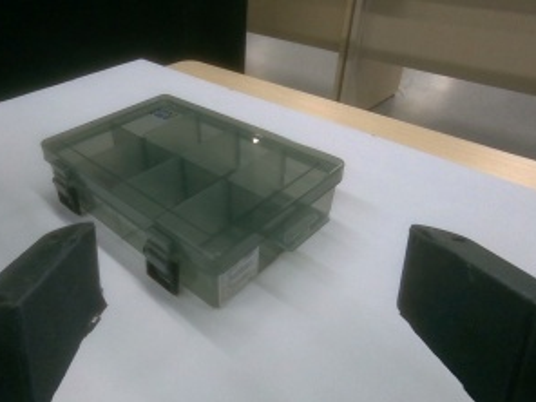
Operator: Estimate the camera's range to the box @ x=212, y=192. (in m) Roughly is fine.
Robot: 0.25 metres
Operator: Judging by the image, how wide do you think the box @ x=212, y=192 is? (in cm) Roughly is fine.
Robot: 21 centimetres
